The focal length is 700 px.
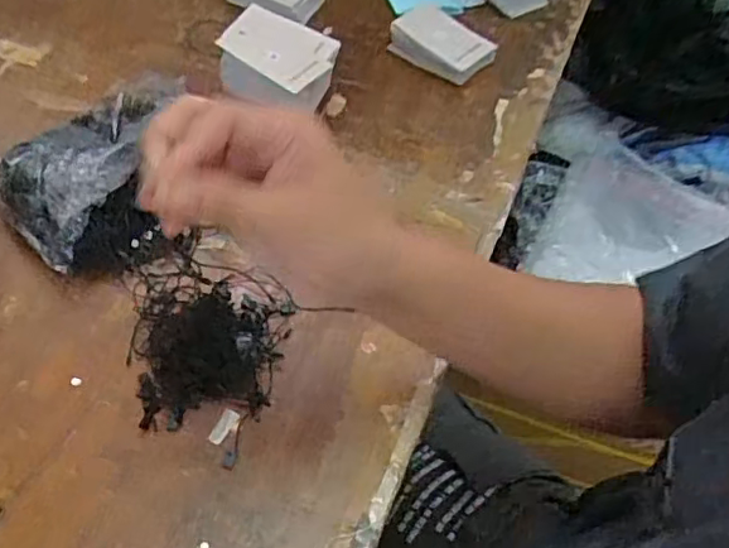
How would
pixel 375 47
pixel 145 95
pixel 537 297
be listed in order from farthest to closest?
1. pixel 375 47
2. pixel 145 95
3. pixel 537 297

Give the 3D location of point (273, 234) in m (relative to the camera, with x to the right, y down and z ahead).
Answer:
(-0.041, -0.017, 0.308)

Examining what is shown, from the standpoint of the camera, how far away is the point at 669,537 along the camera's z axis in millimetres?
305

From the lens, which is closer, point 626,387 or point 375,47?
point 626,387

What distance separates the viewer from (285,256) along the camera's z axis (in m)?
0.32

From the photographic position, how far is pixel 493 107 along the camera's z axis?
25.51 inches

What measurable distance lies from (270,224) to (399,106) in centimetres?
34.4

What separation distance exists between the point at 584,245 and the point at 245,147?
855 mm

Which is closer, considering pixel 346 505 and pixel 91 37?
pixel 346 505

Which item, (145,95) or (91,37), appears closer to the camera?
(145,95)

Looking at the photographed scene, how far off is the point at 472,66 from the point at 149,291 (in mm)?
358

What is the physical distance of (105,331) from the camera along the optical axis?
1.442 feet

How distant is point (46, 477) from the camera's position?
1.221 feet

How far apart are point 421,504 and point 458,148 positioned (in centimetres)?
30.1

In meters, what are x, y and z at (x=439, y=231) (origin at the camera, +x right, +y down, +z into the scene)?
(0.052, -0.029, 0.543)

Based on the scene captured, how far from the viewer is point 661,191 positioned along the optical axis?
1130 mm

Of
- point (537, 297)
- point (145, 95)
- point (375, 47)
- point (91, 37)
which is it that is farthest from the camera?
point (375, 47)

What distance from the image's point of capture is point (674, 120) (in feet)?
4.03

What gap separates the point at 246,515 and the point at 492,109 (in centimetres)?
41.7

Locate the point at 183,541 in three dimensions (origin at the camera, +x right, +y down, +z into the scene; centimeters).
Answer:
(-10.0, 14.8, 36.5)

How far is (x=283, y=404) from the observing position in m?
0.43

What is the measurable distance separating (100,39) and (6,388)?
1.156 ft

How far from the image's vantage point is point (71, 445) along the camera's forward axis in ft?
1.27
